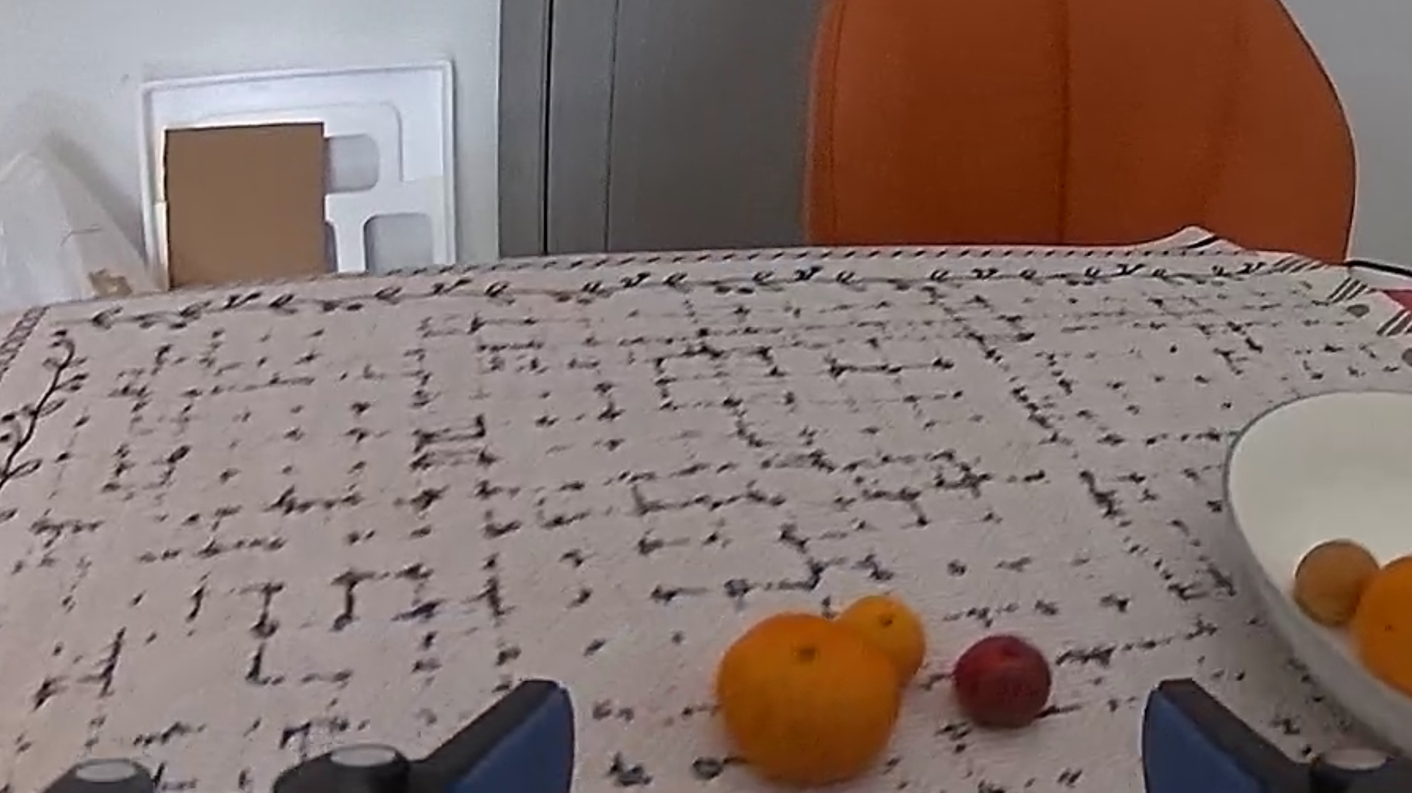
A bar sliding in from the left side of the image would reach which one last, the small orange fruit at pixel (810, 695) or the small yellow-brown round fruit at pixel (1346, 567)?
The small yellow-brown round fruit.
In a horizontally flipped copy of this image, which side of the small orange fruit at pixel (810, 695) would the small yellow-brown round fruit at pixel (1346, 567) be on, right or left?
Left.
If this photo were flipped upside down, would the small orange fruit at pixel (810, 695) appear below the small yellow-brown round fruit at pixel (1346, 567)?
No.
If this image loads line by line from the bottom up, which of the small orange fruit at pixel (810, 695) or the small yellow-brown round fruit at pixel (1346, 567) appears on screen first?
The small orange fruit.
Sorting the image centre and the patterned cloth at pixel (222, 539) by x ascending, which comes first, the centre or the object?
The object.
